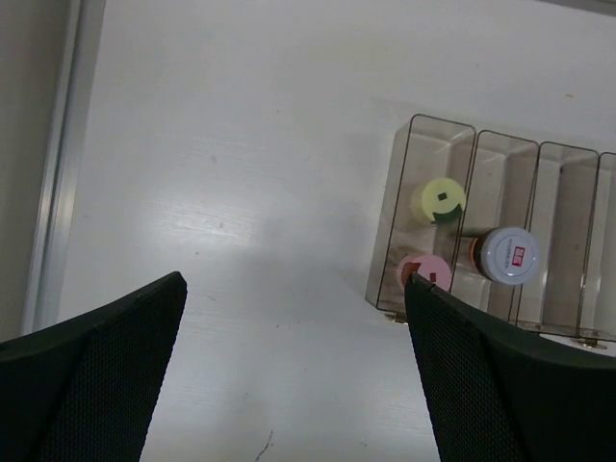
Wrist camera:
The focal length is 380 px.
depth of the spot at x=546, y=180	20 in
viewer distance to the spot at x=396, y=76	19 in
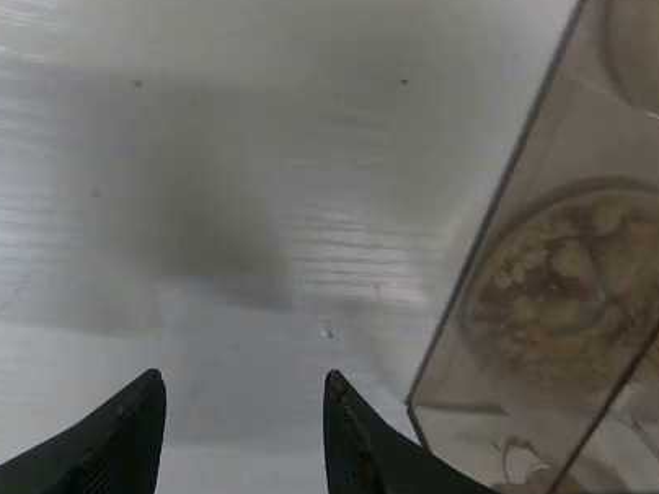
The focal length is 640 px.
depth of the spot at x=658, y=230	7 in
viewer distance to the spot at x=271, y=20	5 in
